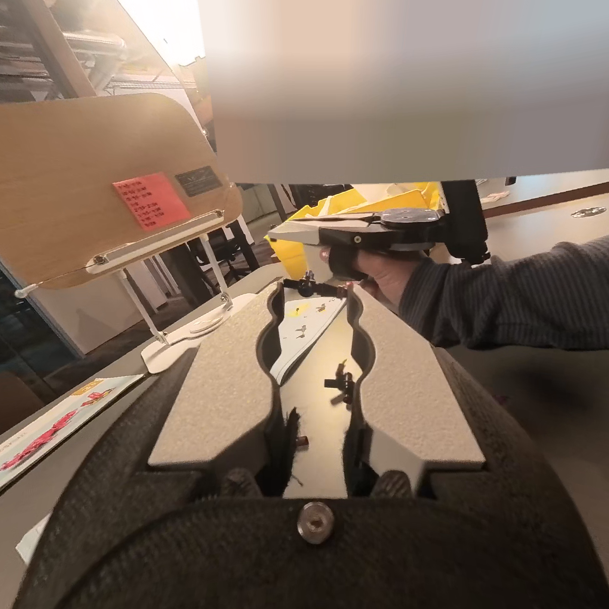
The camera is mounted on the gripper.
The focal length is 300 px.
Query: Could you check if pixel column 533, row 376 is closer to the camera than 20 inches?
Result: Yes.
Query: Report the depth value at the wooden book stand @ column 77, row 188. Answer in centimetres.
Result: 42.9 centimetres.
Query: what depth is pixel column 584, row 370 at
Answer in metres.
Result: 0.182 metres.
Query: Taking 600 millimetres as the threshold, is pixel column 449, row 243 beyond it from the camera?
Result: No.
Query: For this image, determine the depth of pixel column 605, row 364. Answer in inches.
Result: 7.1 inches.
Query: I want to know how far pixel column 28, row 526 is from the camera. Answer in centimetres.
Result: 24.5 centimetres.
